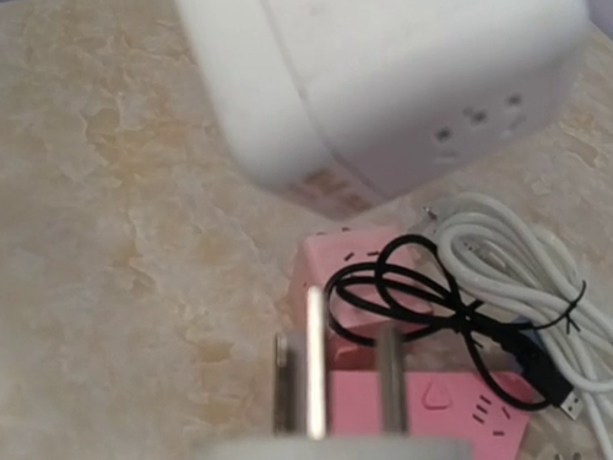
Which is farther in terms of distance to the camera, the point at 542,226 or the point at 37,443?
the point at 542,226

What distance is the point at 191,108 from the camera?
18.56 inches

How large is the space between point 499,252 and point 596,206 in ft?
0.683

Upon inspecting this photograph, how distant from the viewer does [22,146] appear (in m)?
0.420

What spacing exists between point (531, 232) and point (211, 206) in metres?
0.209

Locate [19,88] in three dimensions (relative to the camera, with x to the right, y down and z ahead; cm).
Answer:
(-22.3, -10.8, 45.4)

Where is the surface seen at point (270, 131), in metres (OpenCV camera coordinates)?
(-0.005, -0.014, 0.088)

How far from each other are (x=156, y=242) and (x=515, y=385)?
233mm

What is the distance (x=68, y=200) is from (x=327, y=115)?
0.352 meters

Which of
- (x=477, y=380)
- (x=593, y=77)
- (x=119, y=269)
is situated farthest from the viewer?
(x=593, y=77)

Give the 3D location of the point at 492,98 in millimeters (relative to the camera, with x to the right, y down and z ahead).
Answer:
(27, -19, 89)

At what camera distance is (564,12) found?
0.260ft

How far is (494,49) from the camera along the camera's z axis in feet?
0.267

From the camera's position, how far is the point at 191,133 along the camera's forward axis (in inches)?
17.92

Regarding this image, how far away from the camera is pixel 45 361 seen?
0.331m

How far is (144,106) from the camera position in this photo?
46.4cm

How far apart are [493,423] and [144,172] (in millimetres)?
277

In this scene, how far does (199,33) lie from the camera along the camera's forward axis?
94 mm

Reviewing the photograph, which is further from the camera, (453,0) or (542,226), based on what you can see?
(542,226)

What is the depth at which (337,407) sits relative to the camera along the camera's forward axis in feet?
0.981

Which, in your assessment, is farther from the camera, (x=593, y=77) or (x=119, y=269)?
(x=593, y=77)

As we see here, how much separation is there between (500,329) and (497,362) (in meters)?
0.061

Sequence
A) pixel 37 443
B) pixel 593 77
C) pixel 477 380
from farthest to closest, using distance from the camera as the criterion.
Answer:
pixel 593 77 → pixel 477 380 → pixel 37 443
